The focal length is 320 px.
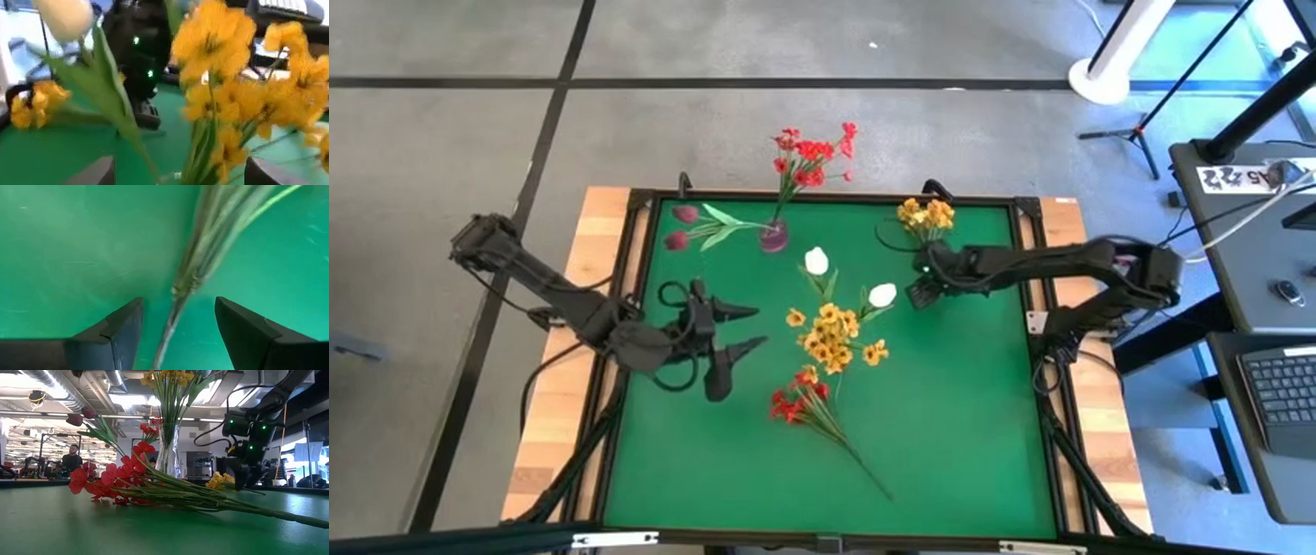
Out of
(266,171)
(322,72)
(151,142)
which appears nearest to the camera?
(266,171)

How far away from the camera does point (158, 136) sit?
574 millimetres

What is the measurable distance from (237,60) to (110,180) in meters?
0.113

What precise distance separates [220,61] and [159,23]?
0.836 ft

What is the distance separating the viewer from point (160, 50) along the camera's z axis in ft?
1.435

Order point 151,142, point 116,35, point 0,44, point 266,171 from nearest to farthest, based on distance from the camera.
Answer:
point 266,171
point 116,35
point 151,142
point 0,44

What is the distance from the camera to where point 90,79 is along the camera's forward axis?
0.198 m

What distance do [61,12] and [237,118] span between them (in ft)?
0.377

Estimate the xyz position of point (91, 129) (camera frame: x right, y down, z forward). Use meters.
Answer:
(-0.138, 0.069, 0.587)

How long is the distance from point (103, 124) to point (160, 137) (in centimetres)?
11.5

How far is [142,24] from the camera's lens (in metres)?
0.407

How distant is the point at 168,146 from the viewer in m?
0.549

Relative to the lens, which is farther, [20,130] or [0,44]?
[0,44]

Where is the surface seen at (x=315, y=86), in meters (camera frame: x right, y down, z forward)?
(0.081, -0.003, 0.177)

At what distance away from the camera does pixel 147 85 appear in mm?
487

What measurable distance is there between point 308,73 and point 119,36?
0.919ft

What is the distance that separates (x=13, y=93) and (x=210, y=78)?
58.5cm

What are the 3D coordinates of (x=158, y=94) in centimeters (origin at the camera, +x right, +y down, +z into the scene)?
(-1.6, 0.6, 70.8)

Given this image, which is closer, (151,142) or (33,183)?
(33,183)

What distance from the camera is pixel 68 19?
178 mm

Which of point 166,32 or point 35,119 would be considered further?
point 35,119

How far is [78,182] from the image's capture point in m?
0.082

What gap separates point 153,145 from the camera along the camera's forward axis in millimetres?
551
